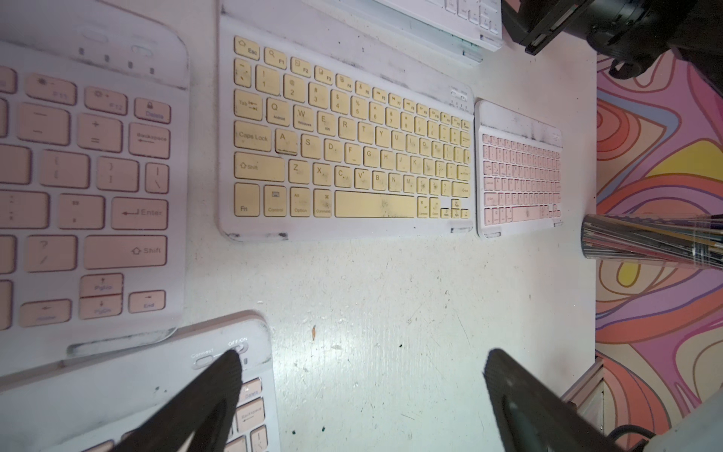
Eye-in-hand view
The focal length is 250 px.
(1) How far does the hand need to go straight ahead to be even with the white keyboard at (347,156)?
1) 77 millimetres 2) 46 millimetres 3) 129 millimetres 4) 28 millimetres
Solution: 3) 129 millimetres
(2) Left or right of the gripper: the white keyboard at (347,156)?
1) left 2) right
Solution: 1) left
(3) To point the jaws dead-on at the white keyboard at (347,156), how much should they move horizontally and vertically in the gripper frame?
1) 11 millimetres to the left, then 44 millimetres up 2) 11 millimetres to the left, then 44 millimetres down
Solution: 1) 11 millimetres to the left, then 44 millimetres up
